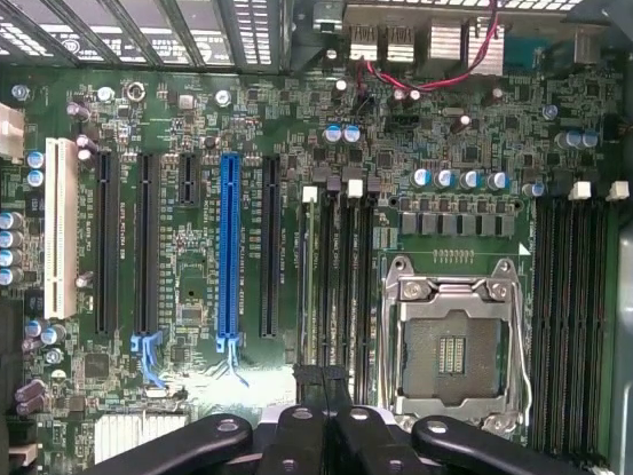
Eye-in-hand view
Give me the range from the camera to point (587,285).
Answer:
243 mm.
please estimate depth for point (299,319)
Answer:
232 mm.
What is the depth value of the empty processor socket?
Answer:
238 mm.
